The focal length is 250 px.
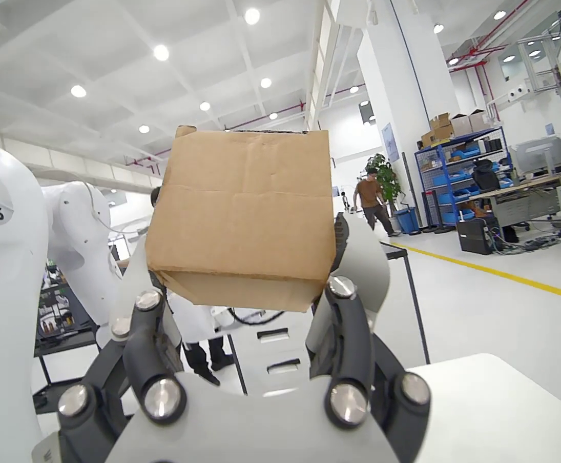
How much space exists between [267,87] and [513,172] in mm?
5495

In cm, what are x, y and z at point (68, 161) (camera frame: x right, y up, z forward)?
(-488.2, 160.7, 515.4)

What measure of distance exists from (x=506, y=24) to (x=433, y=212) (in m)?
4.719

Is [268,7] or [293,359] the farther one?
[268,7]

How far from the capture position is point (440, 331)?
1841 millimetres

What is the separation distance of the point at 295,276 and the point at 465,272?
3.361 meters

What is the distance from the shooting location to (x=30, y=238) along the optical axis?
0.758ft

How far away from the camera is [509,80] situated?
5.716m

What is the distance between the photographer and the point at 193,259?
3.76 inches

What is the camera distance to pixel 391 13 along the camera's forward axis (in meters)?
4.369

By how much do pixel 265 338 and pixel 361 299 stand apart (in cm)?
98.2

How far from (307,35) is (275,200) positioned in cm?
676.5

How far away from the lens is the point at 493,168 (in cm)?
390.9

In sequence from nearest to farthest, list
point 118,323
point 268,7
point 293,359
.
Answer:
point 118,323 < point 293,359 < point 268,7

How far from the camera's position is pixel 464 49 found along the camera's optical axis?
6.181 metres

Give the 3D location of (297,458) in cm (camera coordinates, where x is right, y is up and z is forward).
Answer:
(0.4, -4.8, 5.0)

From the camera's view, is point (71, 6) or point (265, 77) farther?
point (265, 77)

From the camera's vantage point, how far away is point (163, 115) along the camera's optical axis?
18.695 feet

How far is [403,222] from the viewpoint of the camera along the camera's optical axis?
16.503 feet

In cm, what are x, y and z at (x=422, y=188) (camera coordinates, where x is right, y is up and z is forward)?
(259.1, 77.1, 470.6)

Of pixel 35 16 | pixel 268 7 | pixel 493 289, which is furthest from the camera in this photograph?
pixel 268 7

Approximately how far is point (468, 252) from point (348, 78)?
535.7 cm

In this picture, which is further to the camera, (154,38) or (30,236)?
(154,38)
